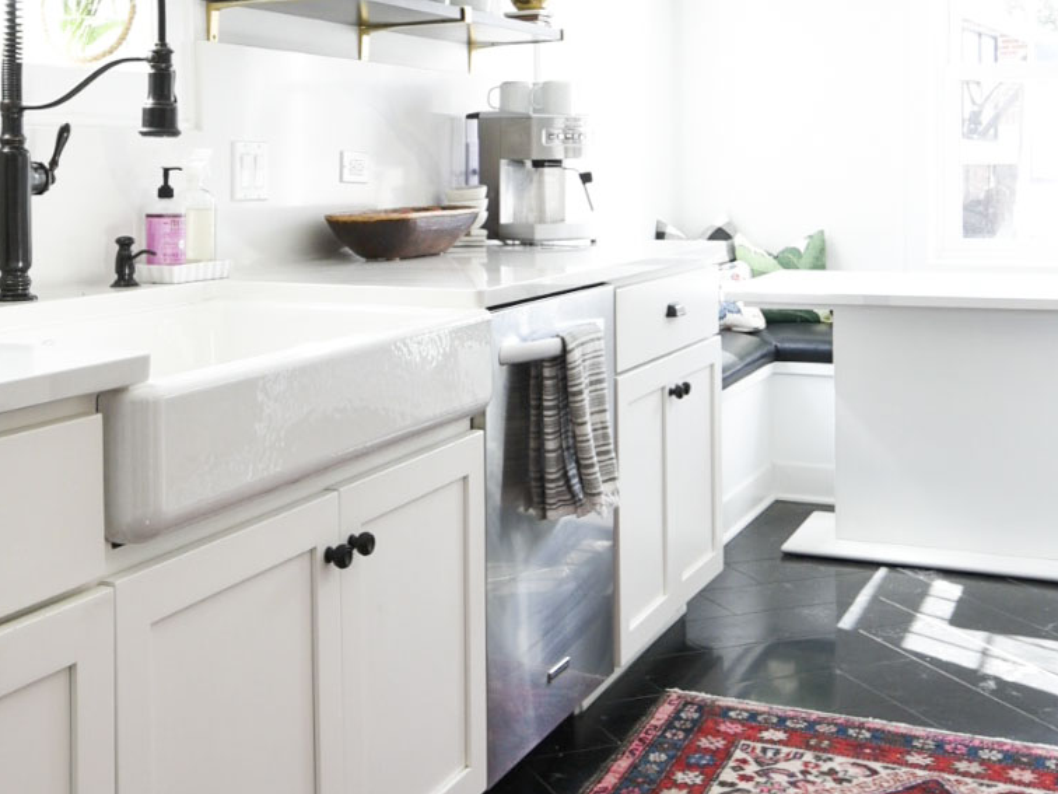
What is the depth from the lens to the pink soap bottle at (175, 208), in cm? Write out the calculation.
Edge pixels: (193, 151), (192, 264)
True size parallel to the image plane ≈ 19.7 cm
Size in the image = √((193 - 192)² + (264 - 151)²) = 113 px
Focal length ≈ 1460 px
Depth = focal length · true size / size in the image = 1460 · 19.7 / 113 = 254.5 cm
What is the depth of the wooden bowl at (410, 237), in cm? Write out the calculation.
Edge pixels: (329, 230), (477, 217)
True size parallel to the image plane ≈ 30.9 cm
Size in the image = √((477 - 329)² + (230 - 217)²) = 149 px
Depth = focal length · true size / size in the image = 1460 · 30.9 / 149 = 302.8 cm
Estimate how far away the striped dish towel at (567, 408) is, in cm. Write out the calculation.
Edge pixels: (566, 329), (581, 516)
True size parallel to the image plane ≈ 31.6 cm
Size in the image = √((581 - 566)² + (516 - 329)²) = 188 px
Depth = focal length · true size / size in the image = 1460 · 31.6 / 188 = 245.4 cm
